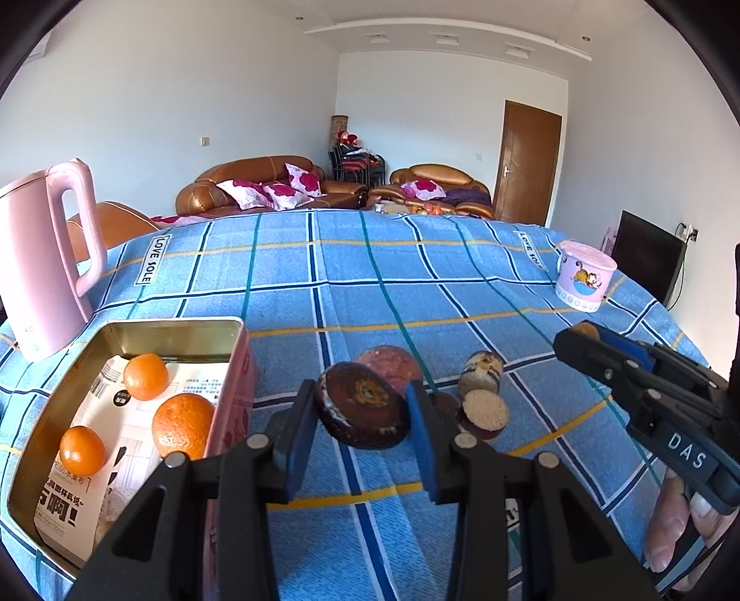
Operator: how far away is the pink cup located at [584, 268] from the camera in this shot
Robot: ~0.307m
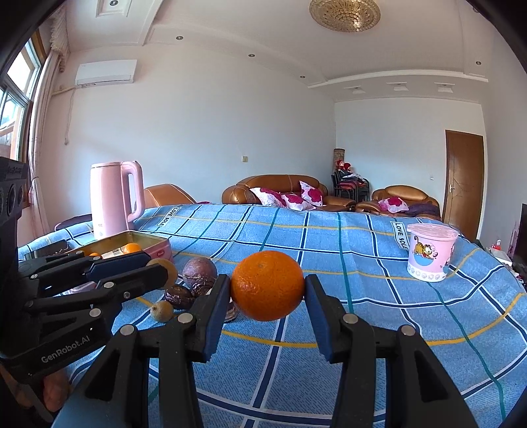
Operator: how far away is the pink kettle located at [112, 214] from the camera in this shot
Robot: ~0.433m
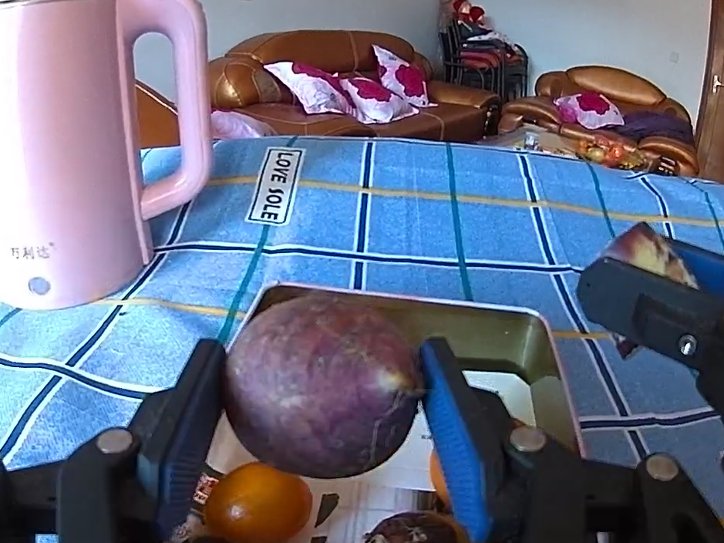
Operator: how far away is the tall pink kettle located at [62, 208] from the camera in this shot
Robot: ~0.270m
